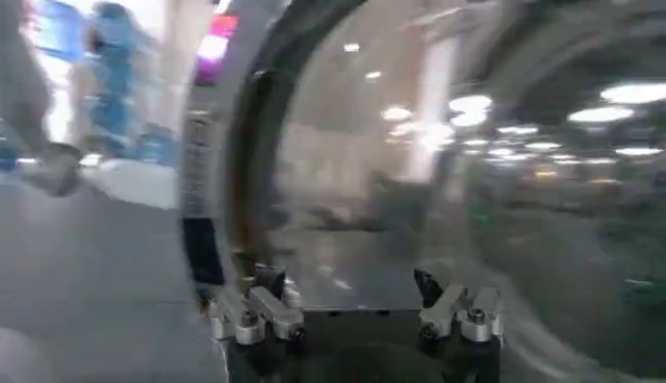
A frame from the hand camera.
Operator: Report the depth value at the point at (119, 76).
(1) 132.9 cm
(2) 63.5 cm
(3) 278.1 cm
Robot: 2
Operator: How far away does the point at (104, 24) sit from the point where this was shot?
(1) 242.5 cm
(2) 123.3 cm
(3) 62.7 cm
Robot: 3
Operator: Please estimate how far the point at (116, 52) lies from the point at (129, 45).
(1) 5.0 cm
(2) 3.0 cm
Robot: 2
Operator: Depth estimate for the point at (129, 45), please.
(1) 29.8 cm
(2) 62.8 cm
Robot: 2
Operator: How far away from the viewer does the point at (116, 52) sit?
(1) 30.9 cm
(2) 63.2 cm
(3) 44.2 cm
Robot: 2
